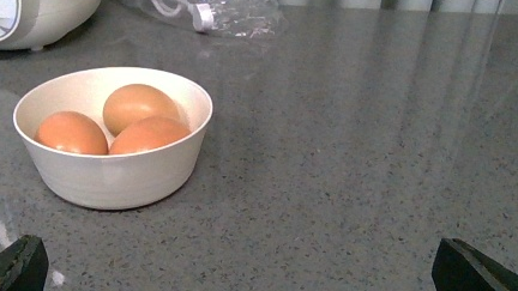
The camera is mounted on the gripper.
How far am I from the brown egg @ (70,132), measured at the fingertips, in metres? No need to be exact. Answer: 0.19 m
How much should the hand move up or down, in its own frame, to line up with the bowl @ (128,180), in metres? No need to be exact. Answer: Down: 0.08 m
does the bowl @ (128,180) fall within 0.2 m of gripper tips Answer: Yes
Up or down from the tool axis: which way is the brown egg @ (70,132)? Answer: Down
